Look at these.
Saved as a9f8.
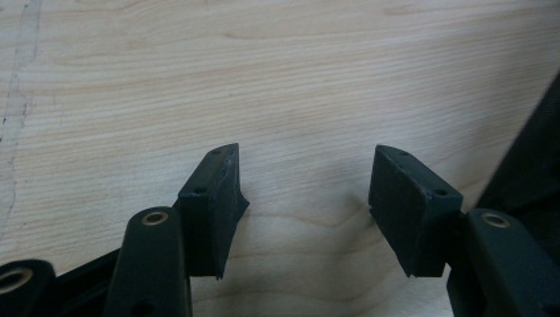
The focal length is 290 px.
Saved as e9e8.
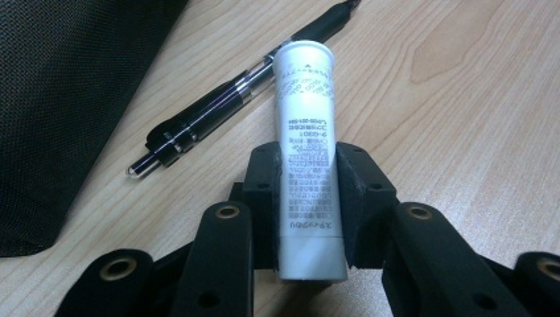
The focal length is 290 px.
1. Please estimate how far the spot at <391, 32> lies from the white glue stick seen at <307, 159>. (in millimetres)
approximately 111 millimeters
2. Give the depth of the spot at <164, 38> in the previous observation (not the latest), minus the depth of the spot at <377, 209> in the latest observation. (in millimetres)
79 millimeters
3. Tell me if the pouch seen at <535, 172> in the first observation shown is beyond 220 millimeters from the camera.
no
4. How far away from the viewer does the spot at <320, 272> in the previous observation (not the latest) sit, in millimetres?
approximately 99 millimeters
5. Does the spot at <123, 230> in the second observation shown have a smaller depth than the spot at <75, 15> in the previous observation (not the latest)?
yes
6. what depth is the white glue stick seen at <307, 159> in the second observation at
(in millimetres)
approximately 91 millimeters
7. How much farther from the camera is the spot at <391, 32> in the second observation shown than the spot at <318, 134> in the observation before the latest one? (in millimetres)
33 millimeters
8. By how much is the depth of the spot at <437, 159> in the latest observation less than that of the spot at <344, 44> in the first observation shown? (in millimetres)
31 millimeters
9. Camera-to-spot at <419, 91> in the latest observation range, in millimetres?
approximately 138 millimeters
